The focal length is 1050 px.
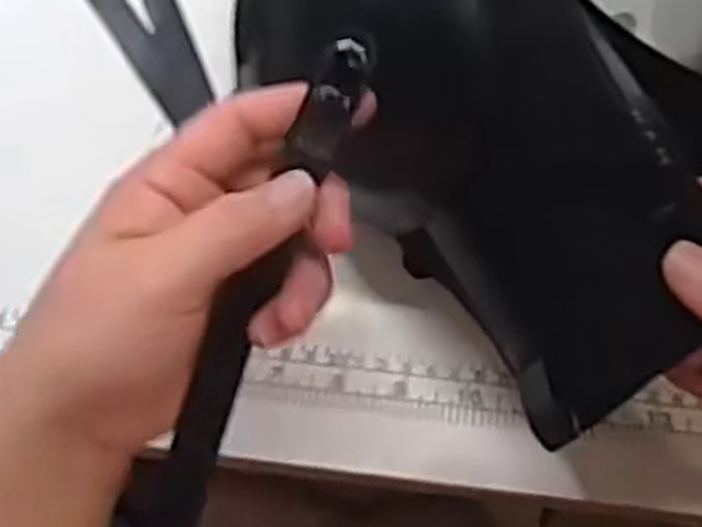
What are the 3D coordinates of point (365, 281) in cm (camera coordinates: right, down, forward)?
(0.6, 0.7, 43.8)

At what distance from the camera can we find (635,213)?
0.342 meters

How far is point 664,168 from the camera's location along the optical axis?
1.117ft

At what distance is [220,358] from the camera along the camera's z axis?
0.340 m

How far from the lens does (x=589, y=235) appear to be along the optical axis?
34.7 cm

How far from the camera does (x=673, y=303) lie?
341mm

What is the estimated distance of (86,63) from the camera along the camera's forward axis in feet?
1.571

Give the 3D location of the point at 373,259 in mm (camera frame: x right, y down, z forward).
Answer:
(9, -2, 439)

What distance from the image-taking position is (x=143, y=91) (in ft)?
1.555

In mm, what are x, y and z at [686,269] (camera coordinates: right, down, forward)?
(107, 2, 336)

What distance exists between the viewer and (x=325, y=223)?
32.1 cm

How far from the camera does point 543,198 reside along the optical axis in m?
0.350
